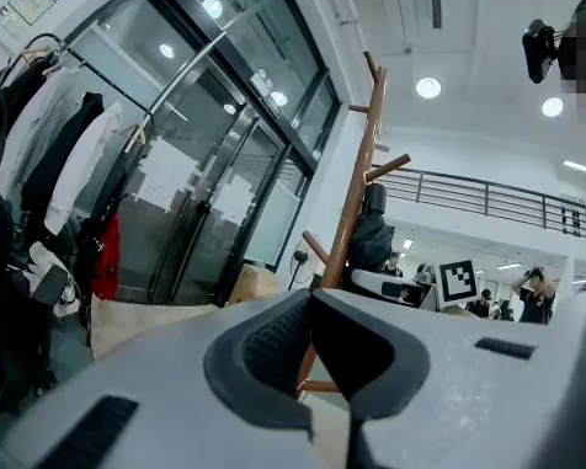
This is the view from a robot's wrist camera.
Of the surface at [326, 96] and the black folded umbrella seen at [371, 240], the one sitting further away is the surface at [326, 96].
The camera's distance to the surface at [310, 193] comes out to 3.1 m.
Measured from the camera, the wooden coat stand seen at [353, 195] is 0.3 m away.
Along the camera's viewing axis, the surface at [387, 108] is 3.6 m out.
